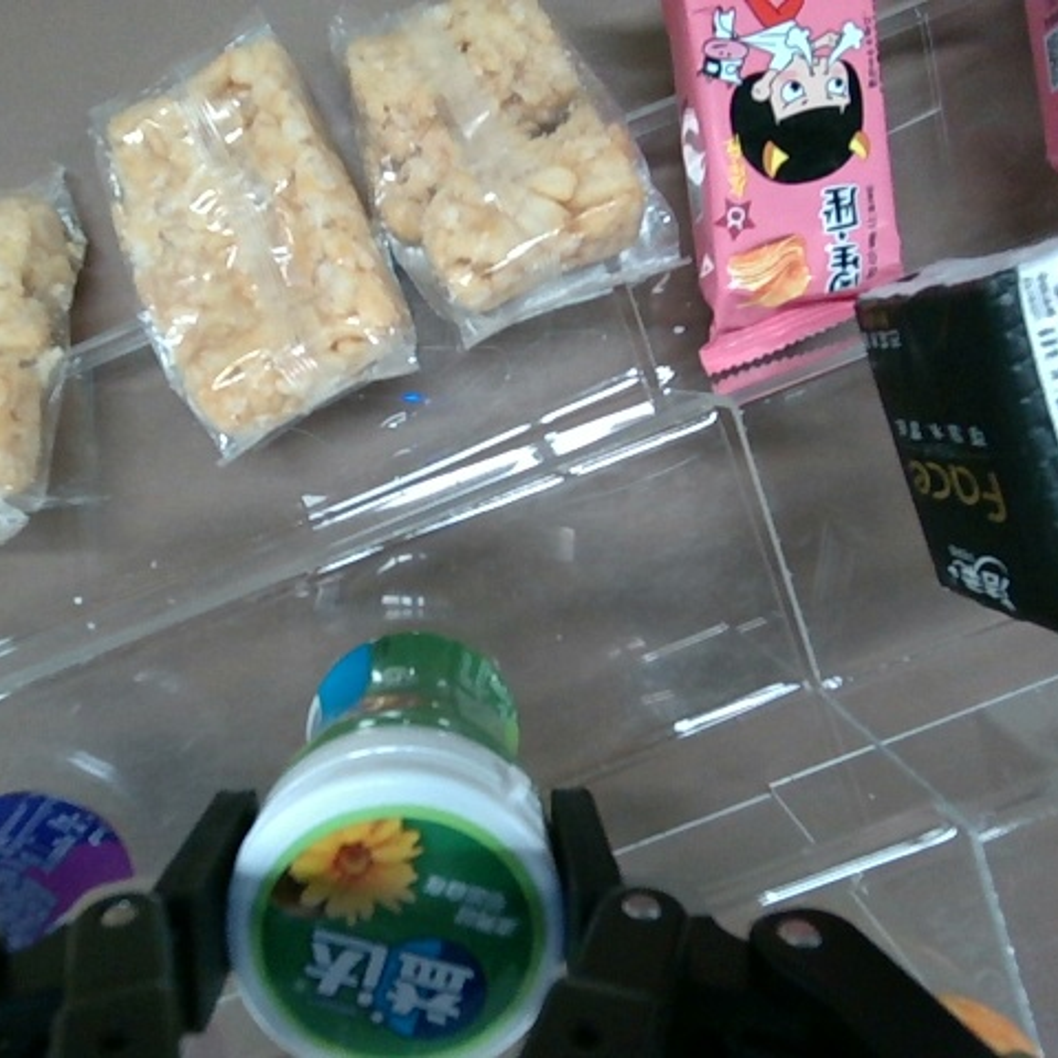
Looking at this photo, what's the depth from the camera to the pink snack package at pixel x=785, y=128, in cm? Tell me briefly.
Somewhere near 21 centimeters.
